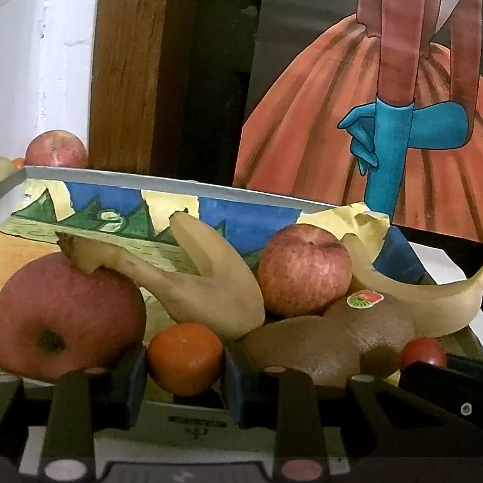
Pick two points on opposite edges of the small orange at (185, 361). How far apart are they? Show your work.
Real size ~ 2.7 cm
Edge pixels: (185, 323), (185, 396)
Size in the image = 396 - 323 = 73 px
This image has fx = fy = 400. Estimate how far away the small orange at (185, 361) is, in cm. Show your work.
Distance from the camera = focal length * real size / size in the image = 400 * 2.7 / 73 = 14.8 cm
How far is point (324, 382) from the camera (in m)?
0.159
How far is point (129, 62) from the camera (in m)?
0.409
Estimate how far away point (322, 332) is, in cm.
16.8
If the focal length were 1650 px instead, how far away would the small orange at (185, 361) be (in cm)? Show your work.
Distance from the camera = focal length * real size / size in the image = 1650 * 2.7 / 73 = 61.0 cm
